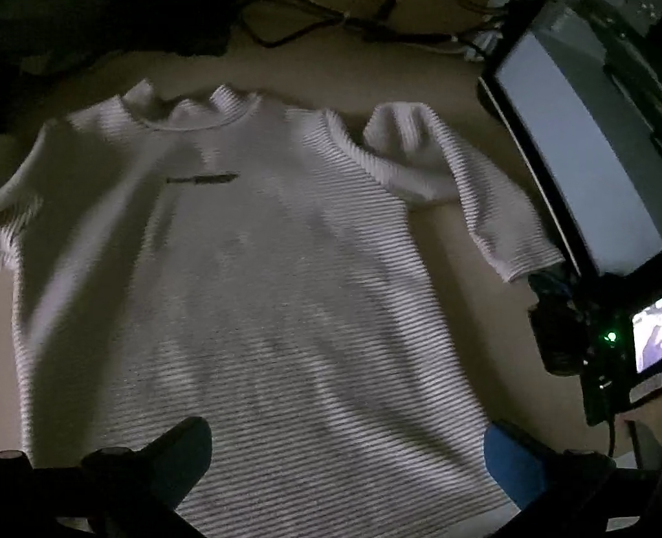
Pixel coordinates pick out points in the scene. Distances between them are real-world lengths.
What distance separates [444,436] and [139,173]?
0.296 m

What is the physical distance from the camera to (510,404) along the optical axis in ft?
1.188

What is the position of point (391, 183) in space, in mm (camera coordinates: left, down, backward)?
(-52, -76, -424)

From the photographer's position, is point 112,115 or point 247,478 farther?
point 112,115

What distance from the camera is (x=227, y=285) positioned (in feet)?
1.082

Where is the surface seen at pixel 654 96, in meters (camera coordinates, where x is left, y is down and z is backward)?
(-0.298, -0.169, -0.362)

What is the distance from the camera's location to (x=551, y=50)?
0.476 m

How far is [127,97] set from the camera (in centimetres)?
36.0

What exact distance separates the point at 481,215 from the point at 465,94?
21.4 centimetres

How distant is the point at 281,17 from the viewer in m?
0.494

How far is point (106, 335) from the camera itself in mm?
275

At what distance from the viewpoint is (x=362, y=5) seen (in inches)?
20.70

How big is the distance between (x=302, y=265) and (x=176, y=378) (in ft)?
0.412

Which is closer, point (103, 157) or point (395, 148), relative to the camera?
point (103, 157)

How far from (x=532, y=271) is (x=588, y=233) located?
84 millimetres

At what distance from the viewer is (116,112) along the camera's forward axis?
0.354m

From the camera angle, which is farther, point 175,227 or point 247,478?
point 175,227

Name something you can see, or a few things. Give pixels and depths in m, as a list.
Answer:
- striped sweater (241, 293): 0.330 m
